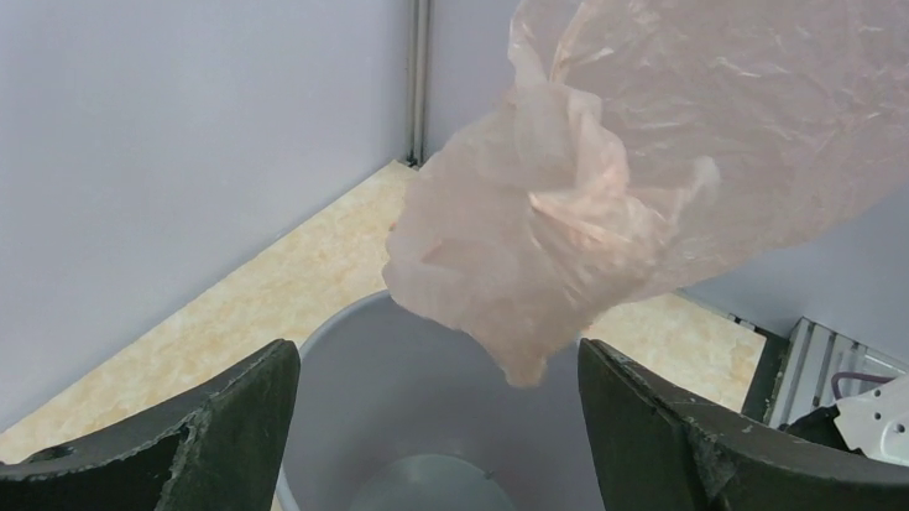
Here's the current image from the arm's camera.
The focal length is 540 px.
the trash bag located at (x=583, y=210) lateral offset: right: 3 centimetres
